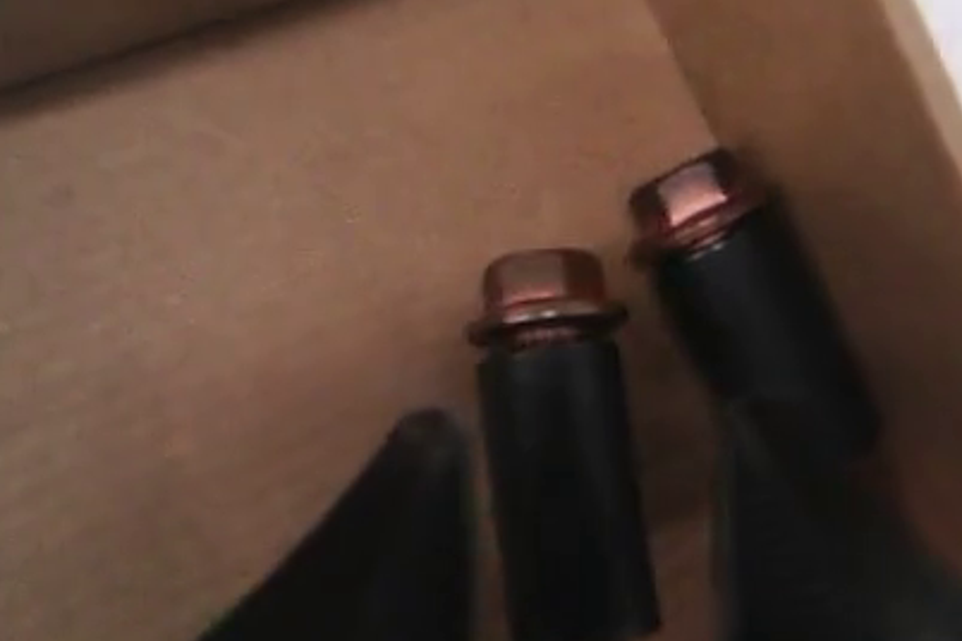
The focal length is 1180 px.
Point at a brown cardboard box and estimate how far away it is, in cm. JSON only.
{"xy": [151, 252], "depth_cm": 15.4}
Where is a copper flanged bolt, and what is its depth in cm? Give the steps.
Location: (692, 187)
Endpoints: (670, 173), (709, 242)
Apparent size = √((709 - 670)² + (242 - 173)²) = 79 px
Actual size ≈ 1.0 cm
Depth = focal length · actual size / apparent size = 1180 · 1.0 / 79 = 14.9 cm
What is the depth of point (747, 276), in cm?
15.1
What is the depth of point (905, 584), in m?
0.081
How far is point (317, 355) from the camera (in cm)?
15.7
